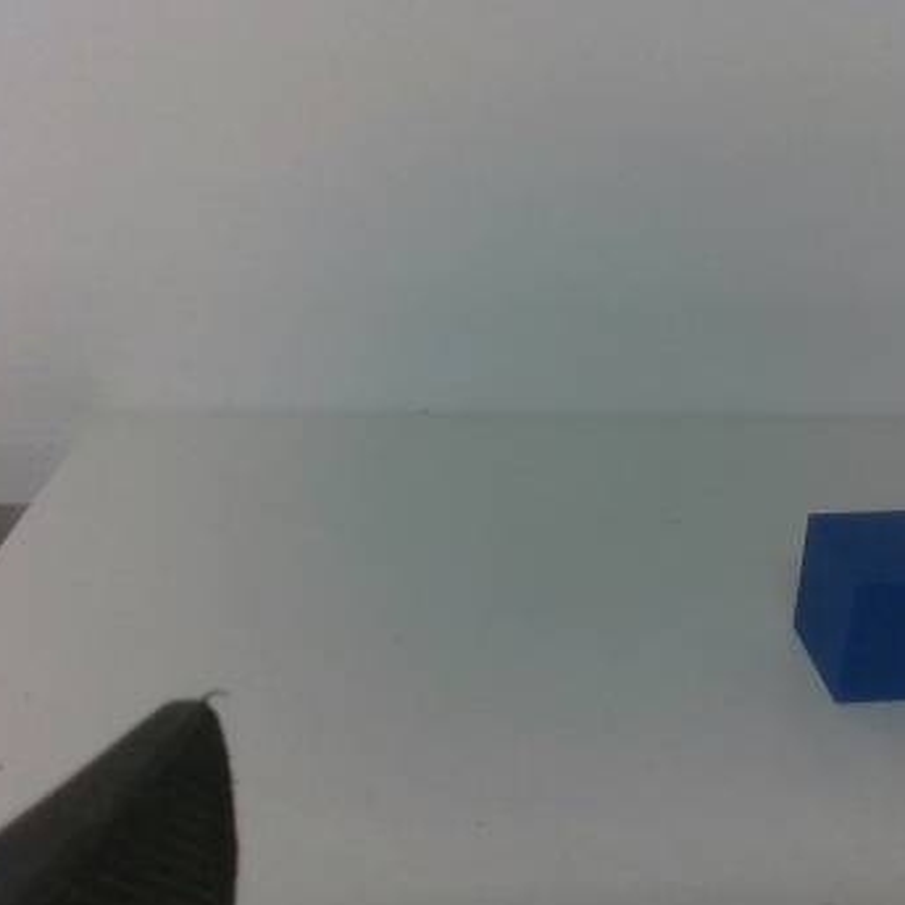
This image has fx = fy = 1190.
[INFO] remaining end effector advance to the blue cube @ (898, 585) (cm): 26.6
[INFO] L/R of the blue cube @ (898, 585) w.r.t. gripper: right
